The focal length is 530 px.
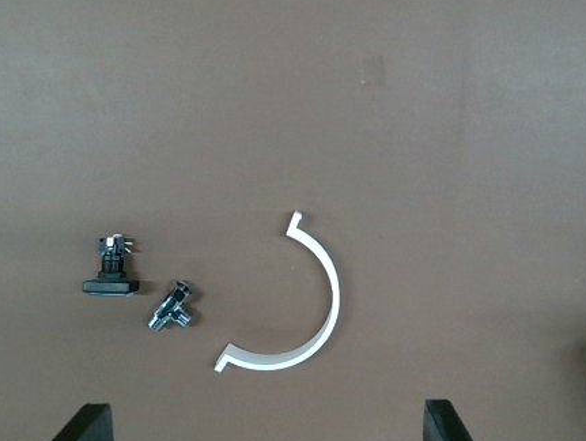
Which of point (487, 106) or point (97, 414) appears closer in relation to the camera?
point (97, 414)

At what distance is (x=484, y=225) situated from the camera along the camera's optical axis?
0.56 metres

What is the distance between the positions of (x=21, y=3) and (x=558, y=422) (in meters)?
0.74

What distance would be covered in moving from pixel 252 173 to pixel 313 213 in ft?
0.26

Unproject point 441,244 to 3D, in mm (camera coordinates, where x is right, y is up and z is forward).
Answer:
(160, -26, 564)

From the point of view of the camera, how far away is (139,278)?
1.928 ft

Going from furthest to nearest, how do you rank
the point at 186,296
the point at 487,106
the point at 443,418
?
the point at 186,296, the point at 487,106, the point at 443,418

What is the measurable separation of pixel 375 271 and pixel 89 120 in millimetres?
348

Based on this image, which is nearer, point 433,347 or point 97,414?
point 97,414

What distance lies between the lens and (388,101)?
0.55m

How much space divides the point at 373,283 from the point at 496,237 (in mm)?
141

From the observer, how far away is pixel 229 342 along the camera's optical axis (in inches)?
23.36

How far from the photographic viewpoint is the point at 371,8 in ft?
1.74

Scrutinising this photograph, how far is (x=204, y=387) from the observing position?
60.3 centimetres

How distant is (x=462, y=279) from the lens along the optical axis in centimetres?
56.9

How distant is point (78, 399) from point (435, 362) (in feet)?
1.35

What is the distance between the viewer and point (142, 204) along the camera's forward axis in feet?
1.89

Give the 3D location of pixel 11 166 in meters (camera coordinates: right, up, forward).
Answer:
(-0.306, 0.058, 0.577)

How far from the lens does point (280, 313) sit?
0.58 meters

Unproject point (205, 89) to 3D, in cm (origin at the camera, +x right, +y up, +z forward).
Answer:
(-9.1, 13.8, 55.3)

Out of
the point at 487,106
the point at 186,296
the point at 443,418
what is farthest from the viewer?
the point at 186,296

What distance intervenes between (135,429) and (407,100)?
480 mm

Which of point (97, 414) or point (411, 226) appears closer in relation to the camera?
point (97, 414)
